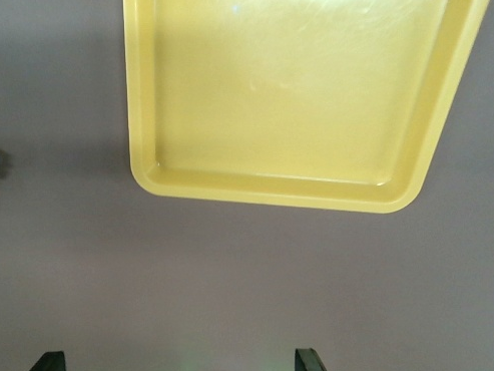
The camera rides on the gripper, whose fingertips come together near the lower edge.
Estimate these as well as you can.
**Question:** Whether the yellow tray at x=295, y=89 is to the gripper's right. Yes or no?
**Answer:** Yes.

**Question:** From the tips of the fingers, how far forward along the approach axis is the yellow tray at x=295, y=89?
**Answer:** 10.8 in.

